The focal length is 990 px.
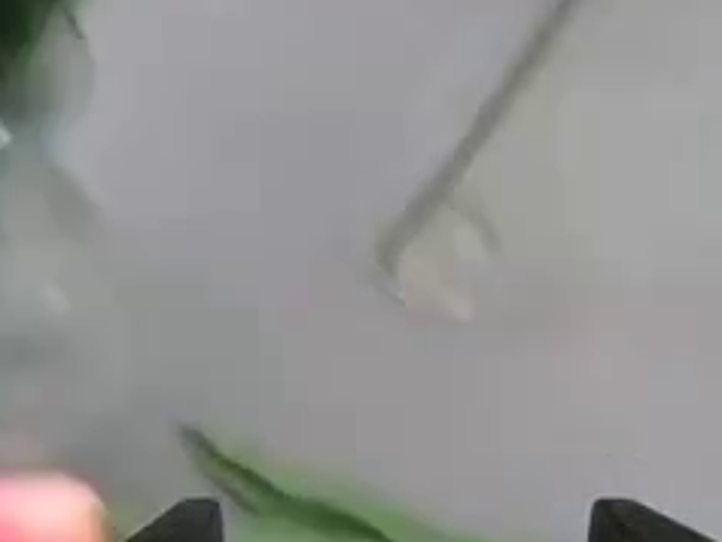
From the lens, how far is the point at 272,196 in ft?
1.211

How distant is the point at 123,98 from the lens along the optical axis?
38.2 cm

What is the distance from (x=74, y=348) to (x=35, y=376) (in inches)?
0.62

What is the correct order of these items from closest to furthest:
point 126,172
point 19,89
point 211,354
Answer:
point 19,89 → point 211,354 → point 126,172

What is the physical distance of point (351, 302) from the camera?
13.64 inches

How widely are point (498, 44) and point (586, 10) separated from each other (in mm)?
57

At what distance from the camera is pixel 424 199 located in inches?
15.13

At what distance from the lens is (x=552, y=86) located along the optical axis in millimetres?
441

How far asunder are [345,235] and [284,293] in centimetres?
3.7

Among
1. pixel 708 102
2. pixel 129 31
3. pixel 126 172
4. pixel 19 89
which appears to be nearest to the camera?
pixel 19 89

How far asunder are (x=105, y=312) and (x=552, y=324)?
0.158 metres

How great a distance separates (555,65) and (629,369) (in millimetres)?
158

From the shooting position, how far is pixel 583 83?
0.447 meters

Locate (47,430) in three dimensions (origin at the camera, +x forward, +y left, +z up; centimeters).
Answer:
(29.0, 9.5, -4.8)

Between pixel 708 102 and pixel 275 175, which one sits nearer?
pixel 275 175

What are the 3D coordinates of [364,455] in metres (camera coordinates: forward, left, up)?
(0.309, -0.001, -0.059)

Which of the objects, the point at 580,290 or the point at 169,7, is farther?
the point at 169,7

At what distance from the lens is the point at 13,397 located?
0.295 m

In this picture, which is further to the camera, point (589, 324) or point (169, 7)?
point (169, 7)

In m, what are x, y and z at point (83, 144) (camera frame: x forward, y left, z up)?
(0.364, 0.102, 0.046)

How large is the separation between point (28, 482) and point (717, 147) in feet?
1.057

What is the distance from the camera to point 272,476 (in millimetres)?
296

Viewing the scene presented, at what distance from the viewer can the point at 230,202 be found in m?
0.363
